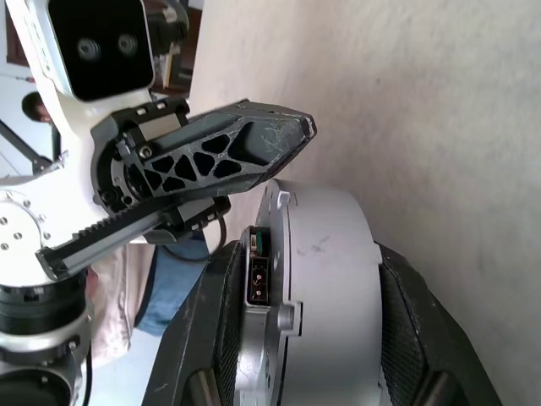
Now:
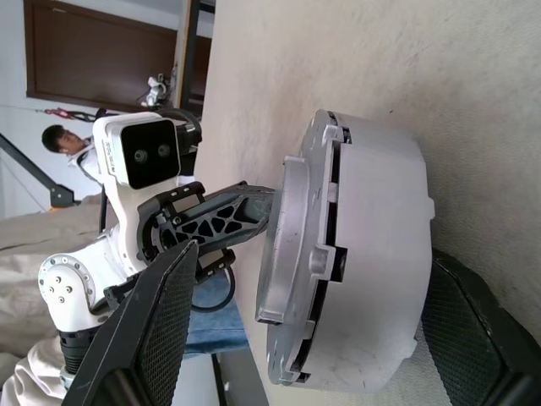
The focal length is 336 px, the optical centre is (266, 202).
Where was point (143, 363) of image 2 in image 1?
on the gripper
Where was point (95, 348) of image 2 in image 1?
on the gripper
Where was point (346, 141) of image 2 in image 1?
moved
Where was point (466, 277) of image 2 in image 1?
on the gripper
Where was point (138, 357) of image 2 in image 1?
on the gripper
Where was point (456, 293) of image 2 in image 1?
on the gripper
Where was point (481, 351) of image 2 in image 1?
on the gripper
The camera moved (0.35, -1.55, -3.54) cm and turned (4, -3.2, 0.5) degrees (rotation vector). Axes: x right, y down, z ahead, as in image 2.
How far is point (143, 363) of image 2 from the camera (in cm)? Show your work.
Match in image 1: it moves with the camera, so can't triangulate
Depth by eye ≈ 6.1 cm
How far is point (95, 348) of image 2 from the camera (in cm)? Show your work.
Match in image 1: it moves with the camera, so can't triangulate
Depth by eye ≈ 6.4 cm
